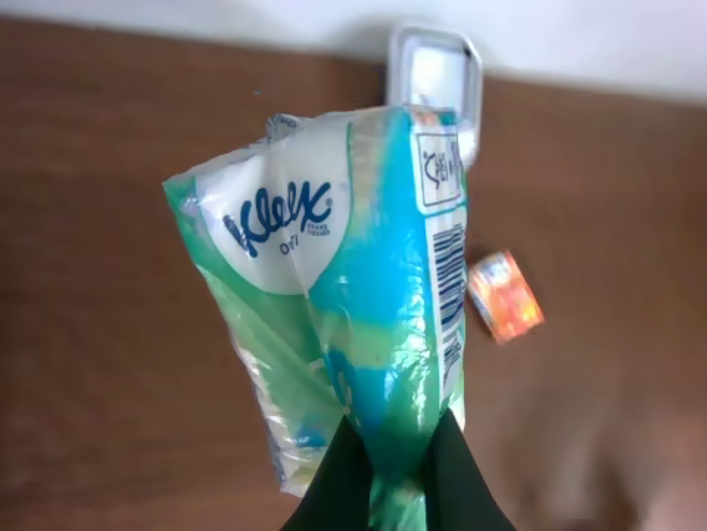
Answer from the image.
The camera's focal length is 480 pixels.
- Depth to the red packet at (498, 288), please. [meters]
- 0.486 m
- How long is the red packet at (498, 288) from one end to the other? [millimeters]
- 84 mm
